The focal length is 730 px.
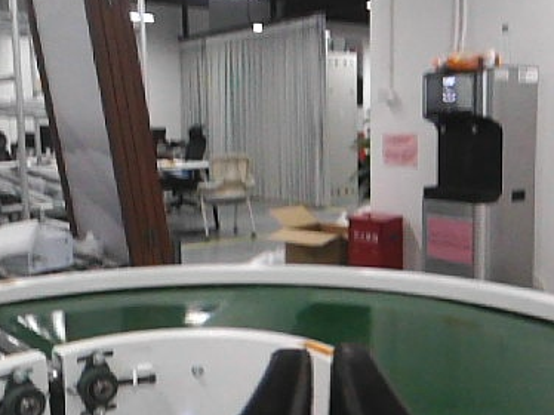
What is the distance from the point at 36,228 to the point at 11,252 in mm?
96

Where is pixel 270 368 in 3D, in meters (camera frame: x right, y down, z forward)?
(-0.001, 0.023, 0.105)

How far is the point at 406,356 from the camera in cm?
118.5

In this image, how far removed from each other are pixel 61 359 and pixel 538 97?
10.360 ft

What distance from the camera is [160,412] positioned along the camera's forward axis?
118.9cm

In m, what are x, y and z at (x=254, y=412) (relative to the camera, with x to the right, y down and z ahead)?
(-0.003, 0.026, 0.091)

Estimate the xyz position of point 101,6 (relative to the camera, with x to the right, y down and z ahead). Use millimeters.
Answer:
(-479, -552, 2064)

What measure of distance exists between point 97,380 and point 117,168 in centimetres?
106.9

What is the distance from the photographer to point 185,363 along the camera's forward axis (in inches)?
46.97

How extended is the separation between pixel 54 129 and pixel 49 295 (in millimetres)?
809

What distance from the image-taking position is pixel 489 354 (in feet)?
3.855

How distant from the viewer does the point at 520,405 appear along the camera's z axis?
96.5 cm

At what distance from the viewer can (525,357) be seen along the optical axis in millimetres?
1151

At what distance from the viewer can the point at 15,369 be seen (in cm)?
107.7

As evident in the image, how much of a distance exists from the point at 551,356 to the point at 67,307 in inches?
38.27

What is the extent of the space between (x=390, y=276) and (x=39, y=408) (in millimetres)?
831

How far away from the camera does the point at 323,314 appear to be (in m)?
1.443

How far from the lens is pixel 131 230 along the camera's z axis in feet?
7.107
